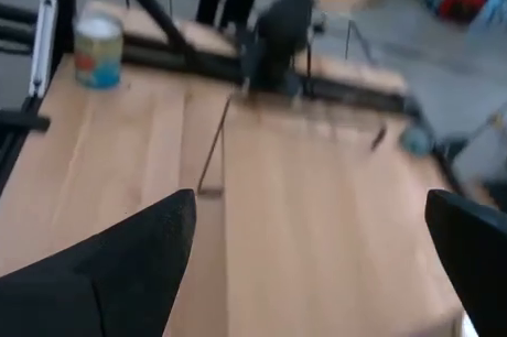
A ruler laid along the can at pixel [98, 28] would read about 4.4 in.
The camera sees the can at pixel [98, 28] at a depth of 20.0 in.
